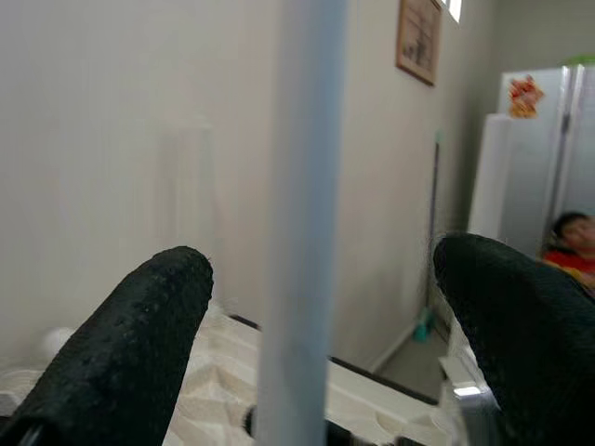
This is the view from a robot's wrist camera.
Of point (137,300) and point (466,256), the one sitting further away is point (466,256).
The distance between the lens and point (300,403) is 95 mm.
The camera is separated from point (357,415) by 557 mm.
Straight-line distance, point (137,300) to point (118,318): 5 mm.
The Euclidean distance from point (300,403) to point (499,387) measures 47 mm.
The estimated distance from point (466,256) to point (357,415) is 545 mm.
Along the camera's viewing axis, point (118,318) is 64 mm out.
